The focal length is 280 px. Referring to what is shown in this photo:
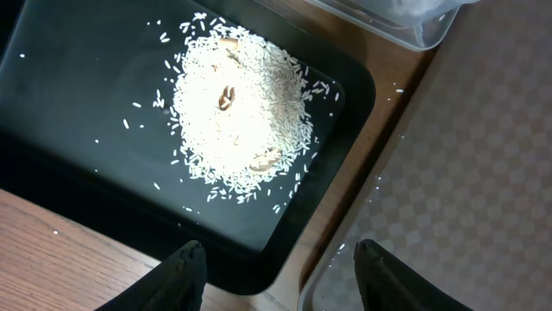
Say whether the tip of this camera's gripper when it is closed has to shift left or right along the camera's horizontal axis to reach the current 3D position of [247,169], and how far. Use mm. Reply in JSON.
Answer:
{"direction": "left", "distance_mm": 24}

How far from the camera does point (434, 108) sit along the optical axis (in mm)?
228

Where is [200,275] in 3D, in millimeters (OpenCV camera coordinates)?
(-25, 39, 91)

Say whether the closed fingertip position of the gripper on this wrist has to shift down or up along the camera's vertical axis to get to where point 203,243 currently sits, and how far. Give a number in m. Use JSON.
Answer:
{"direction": "down", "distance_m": 0.039}

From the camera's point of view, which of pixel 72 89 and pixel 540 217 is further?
pixel 540 217

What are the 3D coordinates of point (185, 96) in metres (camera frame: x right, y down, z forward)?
(-0.073, -0.047, 0.218)

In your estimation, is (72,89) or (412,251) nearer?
(72,89)

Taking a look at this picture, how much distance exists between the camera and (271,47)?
214 millimetres

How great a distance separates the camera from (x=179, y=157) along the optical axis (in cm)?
22.6

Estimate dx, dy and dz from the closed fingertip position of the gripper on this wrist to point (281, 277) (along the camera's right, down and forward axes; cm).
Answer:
(0.4, 7.4, 15.4)

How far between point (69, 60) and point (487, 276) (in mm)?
397

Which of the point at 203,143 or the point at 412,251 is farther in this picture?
the point at 412,251

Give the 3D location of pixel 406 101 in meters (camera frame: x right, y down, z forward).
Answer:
(0.105, -0.045, 0.229)

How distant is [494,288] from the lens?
0.833 feet

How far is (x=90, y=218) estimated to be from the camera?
0.198m

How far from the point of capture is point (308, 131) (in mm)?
227

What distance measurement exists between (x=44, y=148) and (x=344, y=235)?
25.6 cm

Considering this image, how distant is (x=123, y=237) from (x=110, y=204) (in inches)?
1.66

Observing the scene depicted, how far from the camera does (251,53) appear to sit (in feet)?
0.703

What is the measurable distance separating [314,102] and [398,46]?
0.268 feet

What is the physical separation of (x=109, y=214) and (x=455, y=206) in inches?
11.22

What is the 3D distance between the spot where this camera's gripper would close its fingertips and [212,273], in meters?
0.137

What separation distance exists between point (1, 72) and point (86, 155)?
0.085 metres

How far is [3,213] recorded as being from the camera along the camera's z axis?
0.231 m

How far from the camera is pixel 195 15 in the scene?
21.1 cm
